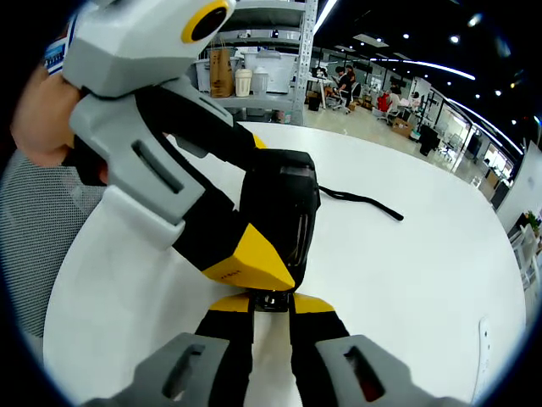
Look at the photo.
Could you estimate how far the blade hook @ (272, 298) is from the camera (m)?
Depth: 0.114 m.
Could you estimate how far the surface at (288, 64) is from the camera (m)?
Depth: 0.725 m.
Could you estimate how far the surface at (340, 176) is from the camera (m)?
Depth: 0.246 m.
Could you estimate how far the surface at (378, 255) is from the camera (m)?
Depth: 0.155 m.
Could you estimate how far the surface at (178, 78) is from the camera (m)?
Depth: 0.087 m.
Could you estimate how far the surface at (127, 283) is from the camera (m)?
Depth: 0.111 m.
